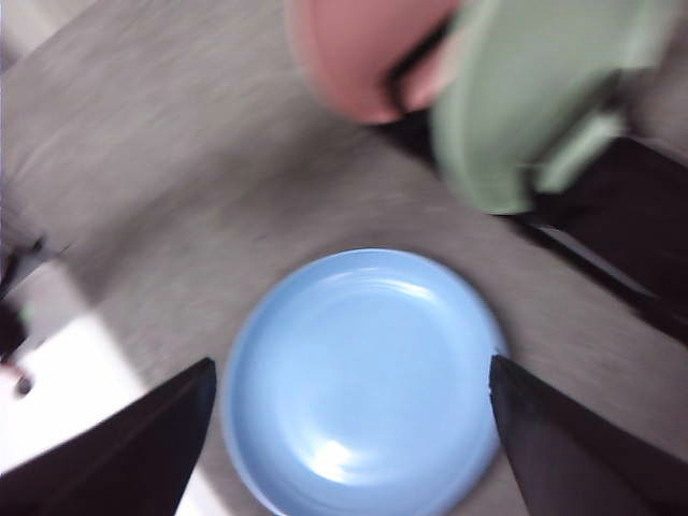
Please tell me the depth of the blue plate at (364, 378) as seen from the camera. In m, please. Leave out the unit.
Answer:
0.354
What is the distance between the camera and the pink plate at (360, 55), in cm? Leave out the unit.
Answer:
40.2
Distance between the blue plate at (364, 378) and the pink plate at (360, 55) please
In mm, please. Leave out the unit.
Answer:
261
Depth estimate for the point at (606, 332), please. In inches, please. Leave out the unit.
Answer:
13.3
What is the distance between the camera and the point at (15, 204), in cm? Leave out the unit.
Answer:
54.4
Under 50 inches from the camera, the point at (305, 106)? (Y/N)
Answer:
Y
